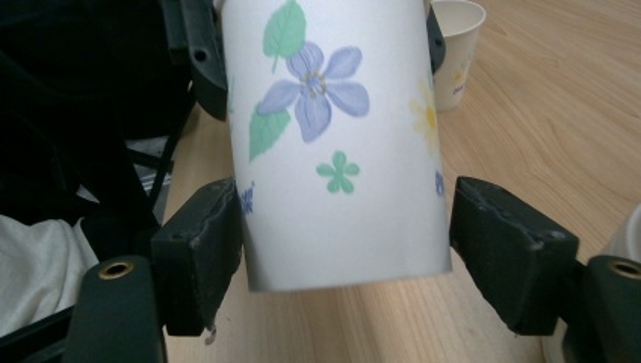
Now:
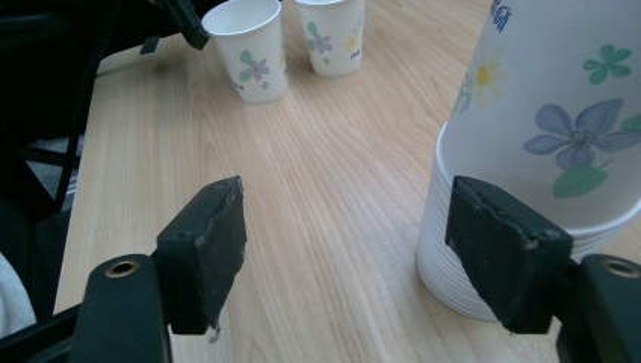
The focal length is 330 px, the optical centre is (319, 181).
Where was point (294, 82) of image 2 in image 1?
hidden
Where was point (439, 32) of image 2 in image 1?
[554, 66]
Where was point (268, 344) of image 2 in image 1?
out of view
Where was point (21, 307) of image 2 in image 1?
hidden
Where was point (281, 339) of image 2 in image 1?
out of view
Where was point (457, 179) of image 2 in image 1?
on the gripper
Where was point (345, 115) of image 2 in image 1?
[445, 157]
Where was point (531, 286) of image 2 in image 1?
on the gripper
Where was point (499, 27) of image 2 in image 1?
moved
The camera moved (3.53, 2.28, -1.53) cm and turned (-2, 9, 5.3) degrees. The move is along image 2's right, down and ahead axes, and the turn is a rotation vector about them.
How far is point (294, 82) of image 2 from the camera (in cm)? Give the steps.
Match in image 1: hidden, so can't triangulate
Estimated depth ≈ 35.1 cm
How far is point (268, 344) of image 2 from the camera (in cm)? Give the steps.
Match in image 1: out of view, so can't triangulate
Estimated depth ≈ 18.9 cm
